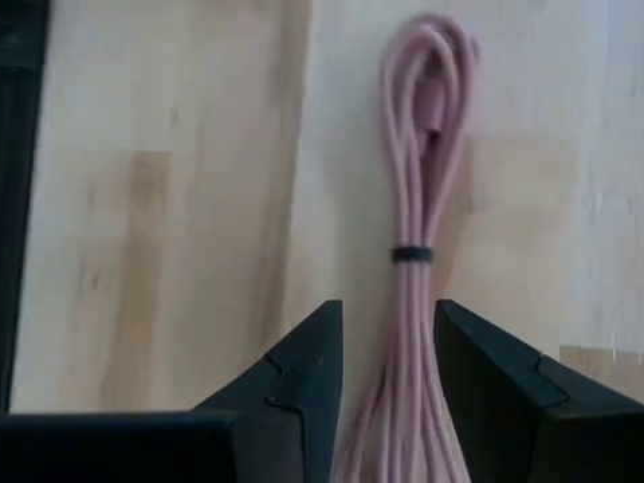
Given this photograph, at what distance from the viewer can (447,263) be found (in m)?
0.14

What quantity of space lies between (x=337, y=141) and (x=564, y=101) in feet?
0.24

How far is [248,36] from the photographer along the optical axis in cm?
15.1

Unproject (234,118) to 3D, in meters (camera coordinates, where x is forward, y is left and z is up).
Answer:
(0.151, 0.030, 0.042)

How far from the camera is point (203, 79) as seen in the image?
0.15 metres

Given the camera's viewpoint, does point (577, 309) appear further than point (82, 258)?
No

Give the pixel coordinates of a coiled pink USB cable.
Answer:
(419, 201)

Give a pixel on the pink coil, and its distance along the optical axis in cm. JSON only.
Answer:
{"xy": [388, 401], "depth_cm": 13.4}

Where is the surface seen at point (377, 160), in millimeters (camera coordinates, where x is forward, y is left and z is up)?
(142, -19, 27)

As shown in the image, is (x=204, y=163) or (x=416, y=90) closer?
(x=416, y=90)

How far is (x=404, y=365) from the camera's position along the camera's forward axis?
0.430 feet

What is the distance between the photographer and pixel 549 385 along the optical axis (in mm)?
61

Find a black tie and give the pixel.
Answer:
[412, 252]

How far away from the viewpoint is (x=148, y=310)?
0.16 m

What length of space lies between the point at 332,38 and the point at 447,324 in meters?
0.10

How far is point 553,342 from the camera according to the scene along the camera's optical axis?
0.432 feet

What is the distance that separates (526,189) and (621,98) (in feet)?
0.13

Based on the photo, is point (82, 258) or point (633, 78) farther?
point (82, 258)

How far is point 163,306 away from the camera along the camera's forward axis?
0.511 ft

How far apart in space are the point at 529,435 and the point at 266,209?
10.9 cm
